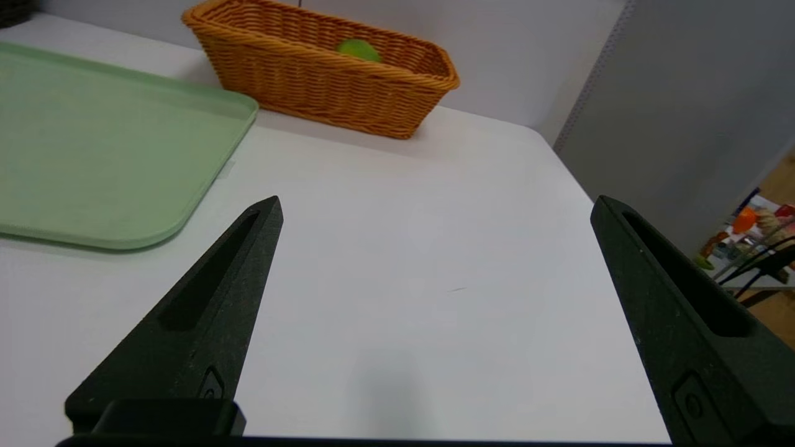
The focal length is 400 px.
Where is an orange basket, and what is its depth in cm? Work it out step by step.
Pixel: (269, 41)
Endpoints: (196, 36), (441, 98)
Size in the image = sqrt((441 - 196)**2 + (98 - 36)**2) = 253 px
True size ~ 25.3 cm
Distance from the camera = focal length * true size / size in the image = 400 * 25.3 / 253 = 40.0 cm
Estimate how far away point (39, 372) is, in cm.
18.1
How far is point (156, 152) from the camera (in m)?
0.336
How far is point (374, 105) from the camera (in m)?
0.450
